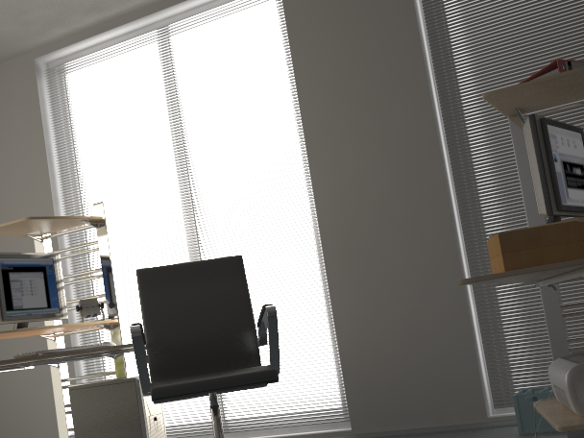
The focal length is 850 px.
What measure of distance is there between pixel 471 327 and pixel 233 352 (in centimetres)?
163

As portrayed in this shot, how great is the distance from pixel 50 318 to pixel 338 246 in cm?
172

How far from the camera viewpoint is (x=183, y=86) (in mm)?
5727

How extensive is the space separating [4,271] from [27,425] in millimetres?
2128

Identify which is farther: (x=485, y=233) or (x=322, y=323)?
(x=322, y=323)

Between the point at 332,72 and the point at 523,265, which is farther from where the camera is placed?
the point at 332,72

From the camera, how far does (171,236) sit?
19.1 ft

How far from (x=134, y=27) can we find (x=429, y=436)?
3381 millimetres

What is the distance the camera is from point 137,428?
4.32 metres

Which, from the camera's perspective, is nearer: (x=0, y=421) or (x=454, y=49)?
(x=454, y=49)

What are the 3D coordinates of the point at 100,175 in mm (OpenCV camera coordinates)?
(-1383, -315, 6103)

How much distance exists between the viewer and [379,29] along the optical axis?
5.07 metres

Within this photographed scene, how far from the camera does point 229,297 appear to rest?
148 inches

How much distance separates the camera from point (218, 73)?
5734 millimetres

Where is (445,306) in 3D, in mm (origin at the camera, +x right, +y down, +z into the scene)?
(855, 493, 4798)

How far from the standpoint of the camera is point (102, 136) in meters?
6.00

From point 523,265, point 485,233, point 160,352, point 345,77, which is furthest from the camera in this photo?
point 345,77

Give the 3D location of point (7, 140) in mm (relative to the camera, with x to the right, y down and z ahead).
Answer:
(-2115, -582, 6260)

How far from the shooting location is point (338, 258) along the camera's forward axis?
508 centimetres

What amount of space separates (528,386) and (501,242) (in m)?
2.37

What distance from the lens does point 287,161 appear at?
5340 millimetres

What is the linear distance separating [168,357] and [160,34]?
2901 mm

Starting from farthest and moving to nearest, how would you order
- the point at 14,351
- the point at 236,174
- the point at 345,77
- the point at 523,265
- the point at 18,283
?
the point at 14,351, the point at 236,174, the point at 345,77, the point at 18,283, the point at 523,265
